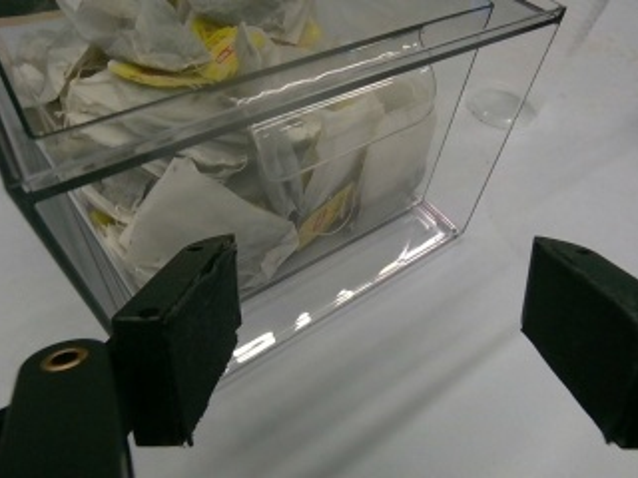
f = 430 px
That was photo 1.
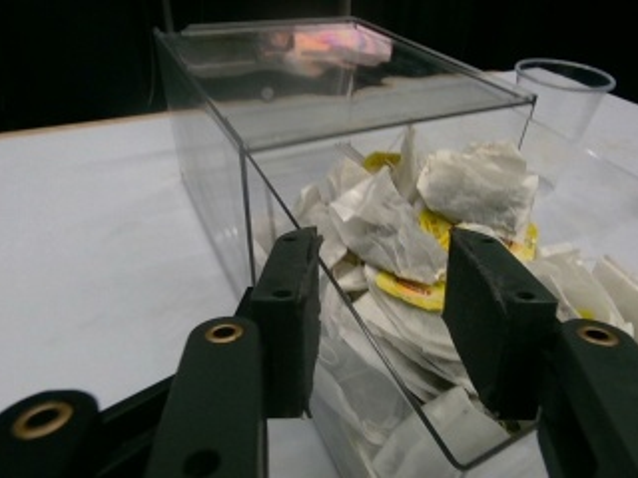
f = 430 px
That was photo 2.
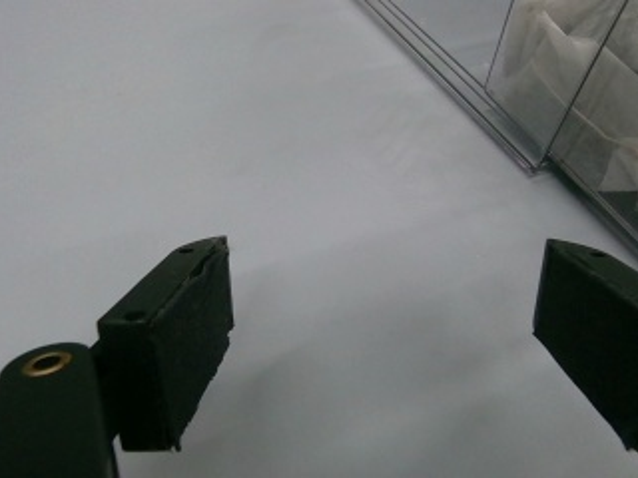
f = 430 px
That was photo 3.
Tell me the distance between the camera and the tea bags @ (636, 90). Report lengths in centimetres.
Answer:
11.5 centimeters
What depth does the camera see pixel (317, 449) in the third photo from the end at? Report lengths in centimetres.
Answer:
15.5 centimeters
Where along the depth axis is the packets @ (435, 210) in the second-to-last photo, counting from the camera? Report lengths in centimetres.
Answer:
20.4 centimeters
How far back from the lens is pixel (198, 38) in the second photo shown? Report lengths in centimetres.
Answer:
30.3 centimeters
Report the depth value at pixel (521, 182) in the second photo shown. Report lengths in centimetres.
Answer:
21.0 centimeters
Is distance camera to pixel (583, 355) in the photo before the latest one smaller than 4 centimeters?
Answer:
no
